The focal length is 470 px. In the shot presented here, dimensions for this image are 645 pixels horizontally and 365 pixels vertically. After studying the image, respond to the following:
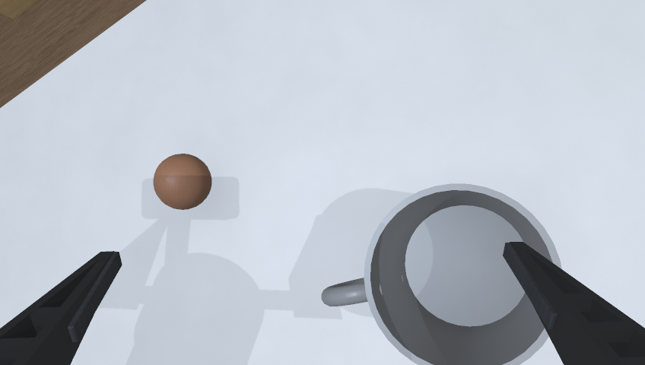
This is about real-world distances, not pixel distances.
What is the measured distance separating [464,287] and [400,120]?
0.400ft

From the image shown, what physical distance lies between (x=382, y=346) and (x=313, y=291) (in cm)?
6.1

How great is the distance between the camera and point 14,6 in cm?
148.2

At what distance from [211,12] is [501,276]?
0.306 m

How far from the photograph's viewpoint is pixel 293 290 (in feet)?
1.149

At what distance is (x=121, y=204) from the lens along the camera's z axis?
407 millimetres

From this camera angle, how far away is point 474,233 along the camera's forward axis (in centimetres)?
31.1

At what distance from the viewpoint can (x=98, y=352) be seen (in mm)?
398

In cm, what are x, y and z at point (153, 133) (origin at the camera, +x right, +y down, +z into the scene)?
(-14.4, -4.2, 40.5)

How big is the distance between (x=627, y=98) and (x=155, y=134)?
13.76 inches

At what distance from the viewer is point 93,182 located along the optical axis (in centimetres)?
41.9

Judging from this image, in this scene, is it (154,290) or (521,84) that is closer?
(521,84)

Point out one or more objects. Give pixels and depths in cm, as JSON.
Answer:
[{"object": "mug", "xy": [451, 278], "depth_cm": 31.2}, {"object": "ball", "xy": [182, 181], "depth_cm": 34.4}]

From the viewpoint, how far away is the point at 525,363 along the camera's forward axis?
297mm

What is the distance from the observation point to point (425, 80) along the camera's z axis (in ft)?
1.103

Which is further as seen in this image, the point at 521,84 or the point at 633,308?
the point at 521,84

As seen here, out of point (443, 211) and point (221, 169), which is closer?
point (443, 211)

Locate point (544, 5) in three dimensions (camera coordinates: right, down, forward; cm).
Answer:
(14.8, -11.8, 31.6)
